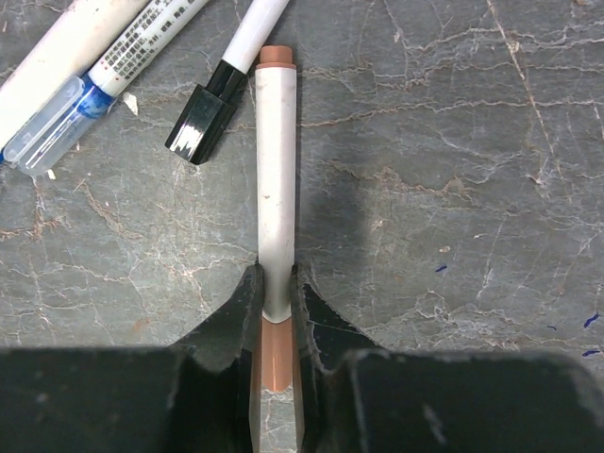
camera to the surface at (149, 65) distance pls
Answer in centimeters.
13.6 centimeters.
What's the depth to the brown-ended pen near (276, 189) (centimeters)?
13.5 centimeters.
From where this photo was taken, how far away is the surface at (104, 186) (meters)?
0.148 meters.
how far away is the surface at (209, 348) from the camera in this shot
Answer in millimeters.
76 millimeters.
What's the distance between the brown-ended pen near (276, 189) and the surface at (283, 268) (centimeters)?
2.9 centimeters.
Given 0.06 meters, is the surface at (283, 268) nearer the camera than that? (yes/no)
No.
